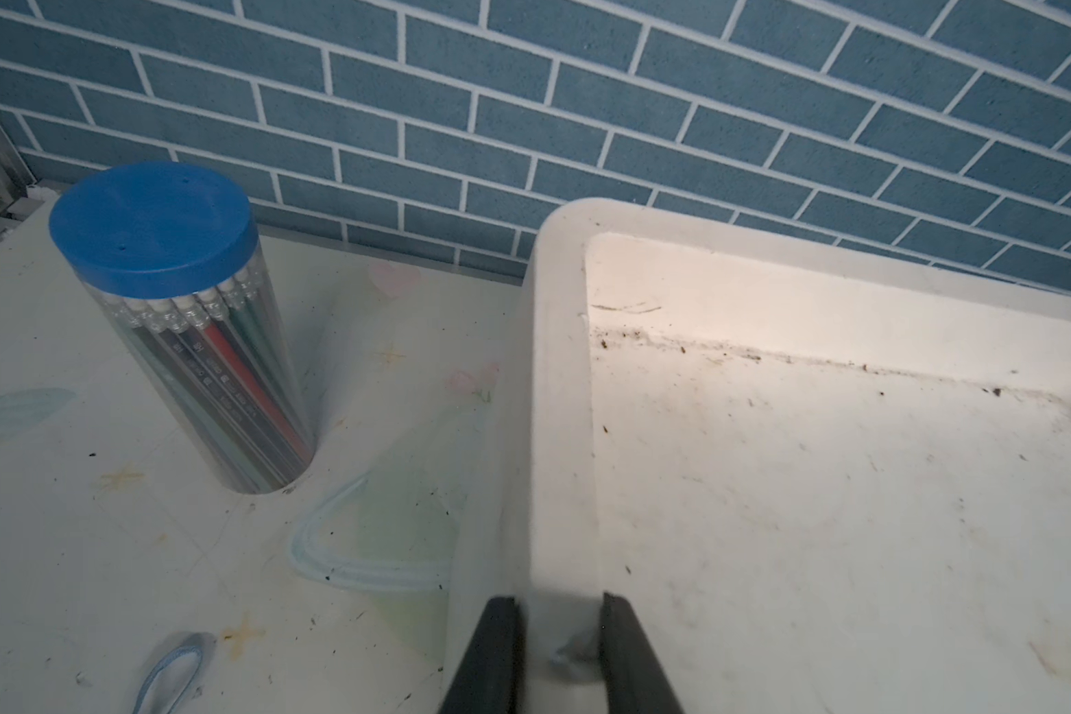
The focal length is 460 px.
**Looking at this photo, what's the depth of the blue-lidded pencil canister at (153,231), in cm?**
Roughly 18.9 centimeters.

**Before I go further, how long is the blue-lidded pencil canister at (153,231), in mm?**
Roughly 200 millimeters.

